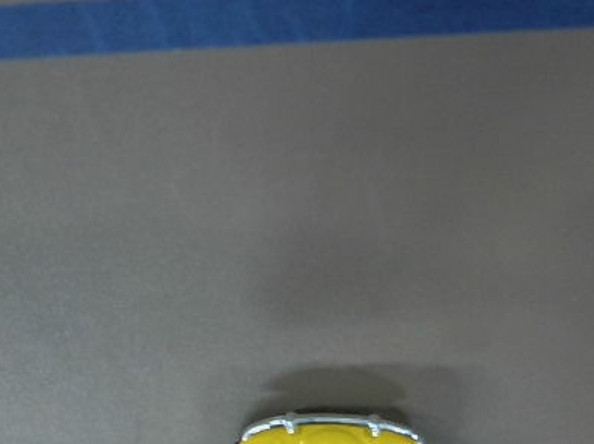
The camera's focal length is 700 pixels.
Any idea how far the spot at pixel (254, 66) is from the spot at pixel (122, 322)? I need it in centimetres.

Best guess: 7.0 centimetres.

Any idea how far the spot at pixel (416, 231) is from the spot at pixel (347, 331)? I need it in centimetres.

Best guess: 3.1 centimetres.

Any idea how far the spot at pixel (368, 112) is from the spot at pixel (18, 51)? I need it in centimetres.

Best guess: 6.9 centimetres.

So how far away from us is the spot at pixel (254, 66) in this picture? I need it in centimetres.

Roughly 13.7 centimetres.

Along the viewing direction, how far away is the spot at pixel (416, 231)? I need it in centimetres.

Close to 15.2 centimetres.

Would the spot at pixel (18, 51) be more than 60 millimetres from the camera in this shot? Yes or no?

yes

